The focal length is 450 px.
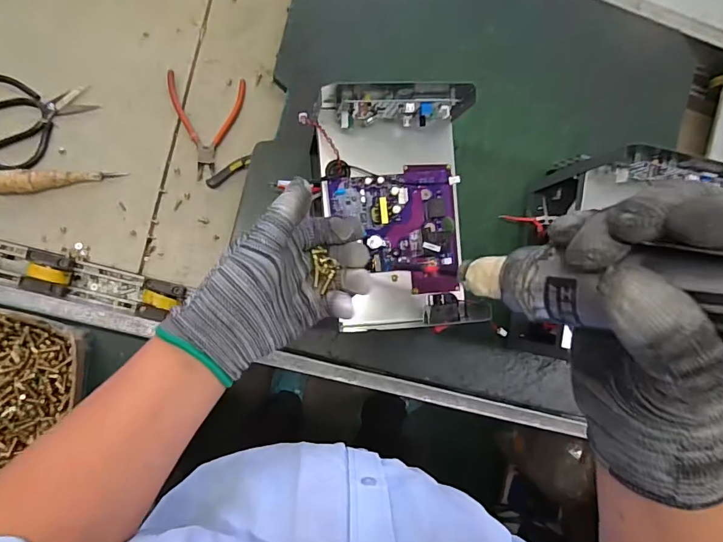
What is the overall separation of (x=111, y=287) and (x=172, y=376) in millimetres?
377

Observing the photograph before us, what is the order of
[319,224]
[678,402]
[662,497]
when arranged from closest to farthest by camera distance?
1. [678,402]
2. [662,497]
3. [319,224]

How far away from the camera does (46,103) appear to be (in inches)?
24.58

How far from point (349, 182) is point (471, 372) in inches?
12.91

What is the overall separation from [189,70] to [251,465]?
57.1cm

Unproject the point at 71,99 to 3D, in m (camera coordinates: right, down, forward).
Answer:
(-0.406, -0.237, 0.633)

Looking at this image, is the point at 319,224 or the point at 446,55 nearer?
the point at 319,224

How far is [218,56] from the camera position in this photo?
0.68 meters

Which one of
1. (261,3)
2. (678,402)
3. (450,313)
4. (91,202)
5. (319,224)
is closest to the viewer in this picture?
(678,402)

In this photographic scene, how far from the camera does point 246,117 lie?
679mm

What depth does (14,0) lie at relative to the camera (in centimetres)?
63.6

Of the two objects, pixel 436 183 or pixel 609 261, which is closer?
pixel 609 261

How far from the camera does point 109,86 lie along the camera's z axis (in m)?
0.65

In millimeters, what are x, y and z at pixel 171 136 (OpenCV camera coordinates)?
(-275, -191, 653)

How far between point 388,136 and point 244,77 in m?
0.30

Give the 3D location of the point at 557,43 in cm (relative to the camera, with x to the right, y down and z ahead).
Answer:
(26.1, -30.2, 64.2)

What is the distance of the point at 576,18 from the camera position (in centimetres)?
63.9

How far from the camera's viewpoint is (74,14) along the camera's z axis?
64.5 centimetres

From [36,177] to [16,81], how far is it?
0.14 meters

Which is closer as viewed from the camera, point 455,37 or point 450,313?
point 450,313

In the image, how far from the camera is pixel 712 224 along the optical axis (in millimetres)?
169

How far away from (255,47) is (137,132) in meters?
0.21

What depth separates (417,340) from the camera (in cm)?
60.7
